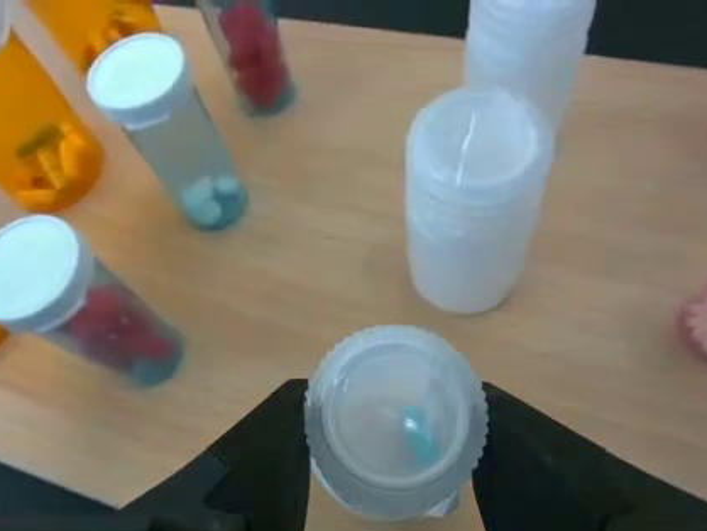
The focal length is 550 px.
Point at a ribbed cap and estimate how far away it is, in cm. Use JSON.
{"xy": [322, 430], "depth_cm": 9.1}
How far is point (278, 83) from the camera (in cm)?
20.3
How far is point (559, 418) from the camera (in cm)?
15.2
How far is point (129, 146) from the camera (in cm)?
21.4
